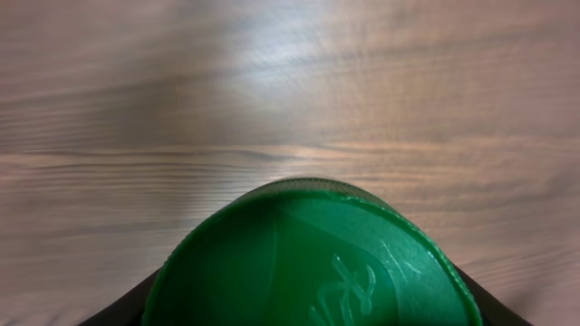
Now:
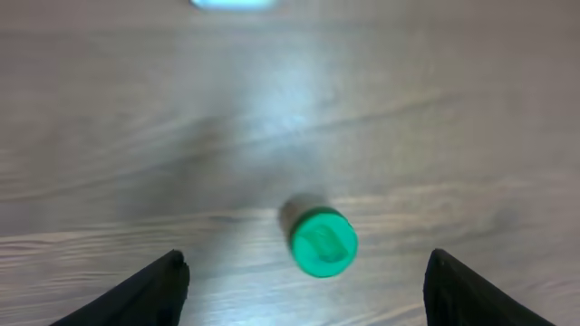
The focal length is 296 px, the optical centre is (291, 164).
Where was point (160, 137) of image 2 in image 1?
[181, 37]
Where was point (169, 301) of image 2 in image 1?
on the gripper
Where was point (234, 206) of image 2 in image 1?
[269, 140]
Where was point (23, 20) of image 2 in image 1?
out of view
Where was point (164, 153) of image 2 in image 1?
[185, 60]
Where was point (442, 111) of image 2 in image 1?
[533, 46]
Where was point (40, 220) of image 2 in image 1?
[14, 136]
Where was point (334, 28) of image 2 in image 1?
out of view
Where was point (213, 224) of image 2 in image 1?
[242, 160]
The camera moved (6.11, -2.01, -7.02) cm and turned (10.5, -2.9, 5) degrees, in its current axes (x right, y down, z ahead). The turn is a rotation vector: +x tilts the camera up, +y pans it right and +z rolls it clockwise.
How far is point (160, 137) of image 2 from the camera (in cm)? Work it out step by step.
In image 1: (181, 37)
Lens distortion: small
Without the rotation = (181, 37) rotated by (-10.5, 2.9, -5) degrees = (196, 107)
Parallax in x = 196 - 160 = 36 px
Pixels from centre = 196 - 291 = -95 px
Depth = (focal length × move right - pixels from centre × move ahead) / parallax = (296 × 6.11 - (-95) × (-7.02)) / 36 = (1808.56 - 666.9) / 36 = 1141.66 / 36 = 31.7 cm
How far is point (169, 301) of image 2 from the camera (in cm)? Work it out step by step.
In image 1: it moves with the camera, so can't triangulate
Depth ≈ 8.4 cm
